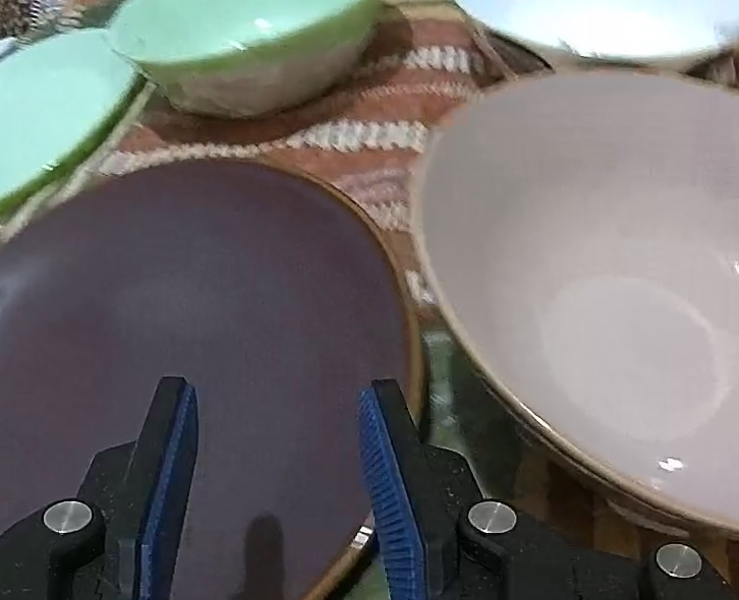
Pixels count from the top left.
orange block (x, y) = not in frame
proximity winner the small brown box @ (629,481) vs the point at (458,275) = not visible
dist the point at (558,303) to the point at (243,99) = 0.161 m
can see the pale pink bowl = 1
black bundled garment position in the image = not in view
